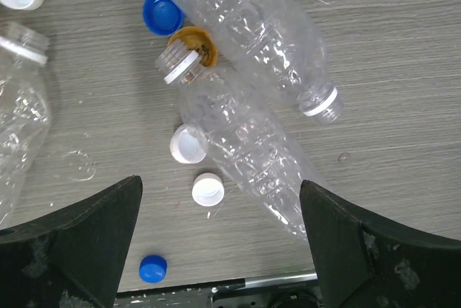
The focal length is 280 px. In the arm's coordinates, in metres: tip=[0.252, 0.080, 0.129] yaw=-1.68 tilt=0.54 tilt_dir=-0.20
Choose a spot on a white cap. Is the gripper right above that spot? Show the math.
White cap: pixel (208, 189)
Spot straight below the gripper: (215, 145)
Offset right in the image ≈ -0.006 m
Offset up in the image ≈ -0.056 m
Image right, in the arm's axes = (cos(yaw), sin(yaw)) = (cos(-1.68), sin(-1.68)) = (-0.109, -0.994)
Image up, in the arm's axes = (-sin(yaw), cos(yaw)) = (0.994, -0.109)
Move = offset right × image right + offset up × image up = -0.006 × (-0.109, -0.994) + (-0.056) × (0.994, -0.109) = (-0.055, 0.012) m
Target = tip + move = (0.252, 0.080) + (-0.055, 0.012) = (0.197, 0.092) m
Distance to move = √((-0.055)² + 0.012²) = 0.056 m
Lined up (within 0.02 m)? 0.056 ≥ 0.02, so no
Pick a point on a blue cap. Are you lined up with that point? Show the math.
Blue cap: pixel (152, 272)
Spot straight below the gripper: (215, 145)
Offset right in the image ≈ -0.070 m
Offset up in the image ≈ -0.159 m
Image right, in the arm's axes = (cos(yaw), sin(yaw)) = (cos(-1.68), sin(-1.68)) = (-0.109, -0.994)
Image up, in the arm's axes = (-sin(yaw), cos(yaw)) = (0.994, -0.109)
Move = offset right × image right + offset up × image up = -0.070 × (-0.109, -0.994) + (-0.159) × (0.994, -0.109) = (-0.150, 0.087) m
Target = tip + move = (0.252, 0.080) + (-0.150, 0.087) = (0.102, 0.167) m
Distance to move = √((-0.150)² + 0.087²) = 0.173 m
Lined up (within 0.02 m)? 0.173 ≥ 0.02, so no
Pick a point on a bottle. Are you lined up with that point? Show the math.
Bottle: pixel (1, 115)
Spot straight below the gripper: (215, 145)
Offset right in the image ≈ -0.160 m
Offset up in the image ≈ 0.024 m
Image right, in the arm's axes = (cos(yaw), sin(yaw)) = (cos(-1.68), sin(-1.68)) = (-0.109, -0.994)
Image up, in the arm's axes = (-sin(yaw), cos(yaw)) = (0.994, -0.109)
Move = offset right × image right + offset up × image up = -0.160 × (-0.109, -0.994) + 0.024 × (0.994, -0.109) = (0.041, 0.156) m
Target = tip + move = (0.252, 0.080) + (0.041, 0.156) = (0.293, 0.236) m
Distance to move = √(0.041² + 0.156²) = 0.161 m
Lined up (within 0.02 m)? 0.161 ≥ 0.02, so no
